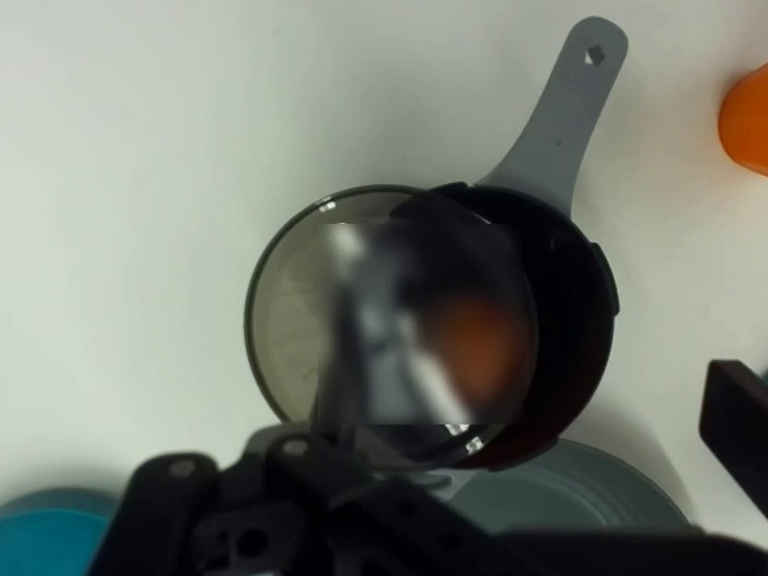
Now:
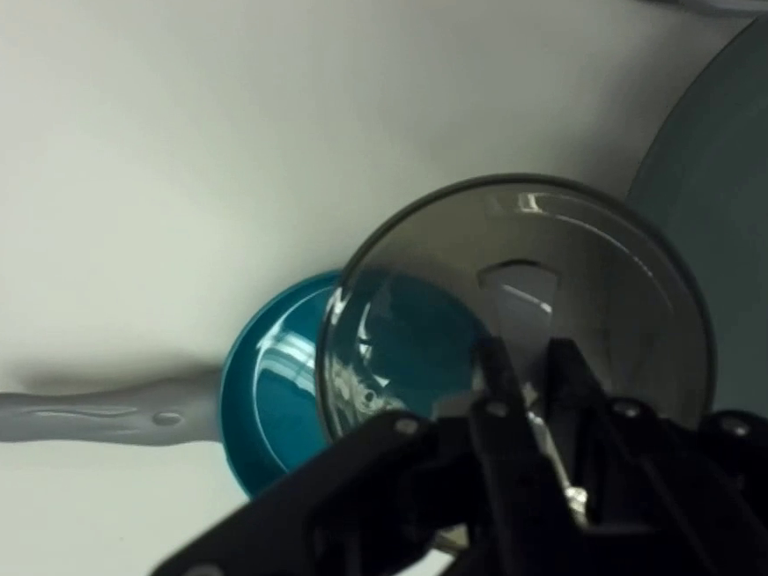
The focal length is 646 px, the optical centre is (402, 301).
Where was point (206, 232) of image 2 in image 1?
out of view
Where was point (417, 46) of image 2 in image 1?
[203, 352]
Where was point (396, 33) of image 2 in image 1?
[191, 338]
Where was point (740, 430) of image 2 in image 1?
on the gripper
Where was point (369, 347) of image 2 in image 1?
out of view
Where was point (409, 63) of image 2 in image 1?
[193, 362]
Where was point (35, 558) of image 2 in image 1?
out of view
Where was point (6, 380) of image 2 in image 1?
out of view
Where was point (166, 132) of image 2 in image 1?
out of view
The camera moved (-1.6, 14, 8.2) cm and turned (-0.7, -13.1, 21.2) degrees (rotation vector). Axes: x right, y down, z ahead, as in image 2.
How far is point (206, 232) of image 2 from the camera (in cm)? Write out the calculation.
Same point in image 1: out of view, so can't triangulate
Estimated depth ≈ 26.2 cm
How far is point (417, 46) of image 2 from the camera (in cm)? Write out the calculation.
Same point in image 1: (203, 352)
Lens distortion: small
Corrected for the turn = (203, 352) rotated by (0.7, 13.1, -21.2) degrees = (382, 382)
Disparity in y = 382 − 46 = 336 px
Pixels from centre = 382 − 301 = 81 px
Depth = (focal length × move down − pixels from centre × move ahead) ÷ disparity = (646 × 14 − 81 × 8.2) ÷ 336 = (9044 − 664.2) ÷ 336 = 8379.8 ÷ 336 = 24.9 cm
